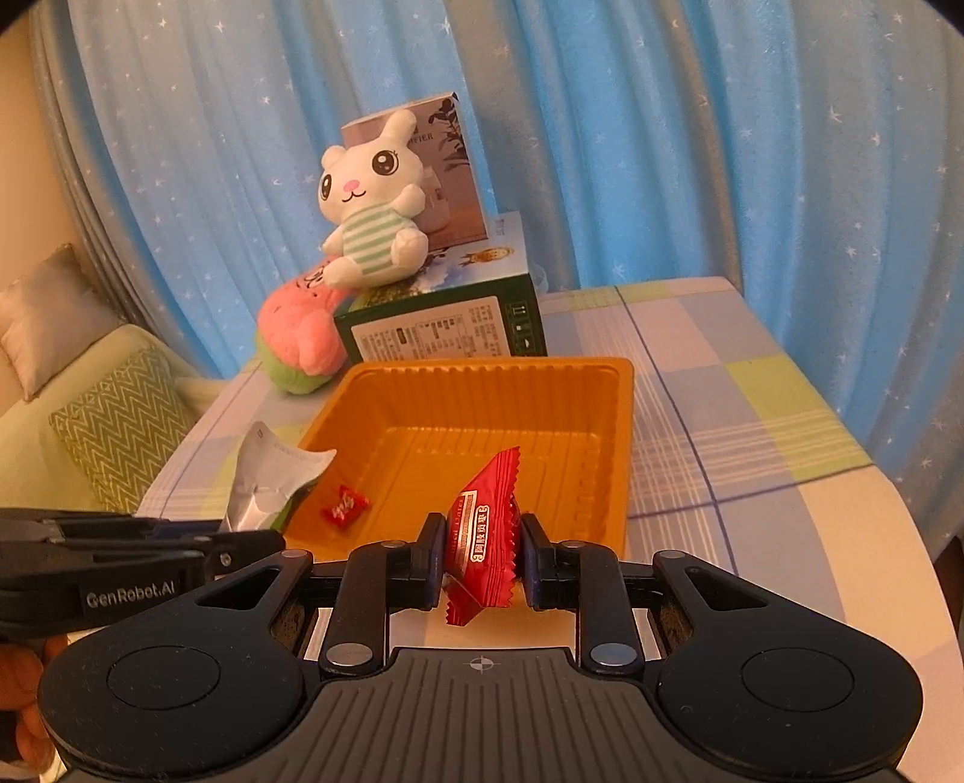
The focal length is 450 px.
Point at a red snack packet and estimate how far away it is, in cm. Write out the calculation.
Pixel: (483, 515)
Opposite edges: (448, 533), (517, 538)
Apparent size = √((517 − 448)² + (538 − 533)²) = 69 px
Actual size ≈ 1.9 cm
Distance from the camera = focal length × actual size ÷ apparent size = 450 × 1.9 ÷ 69 = 12.4 cm
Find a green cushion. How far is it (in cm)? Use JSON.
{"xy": [128, 422], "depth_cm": 94.9}
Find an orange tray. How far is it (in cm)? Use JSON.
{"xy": [413, 430], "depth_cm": 45.1}
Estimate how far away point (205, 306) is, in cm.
112.6
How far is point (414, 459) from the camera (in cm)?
42.2
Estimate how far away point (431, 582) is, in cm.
9.1
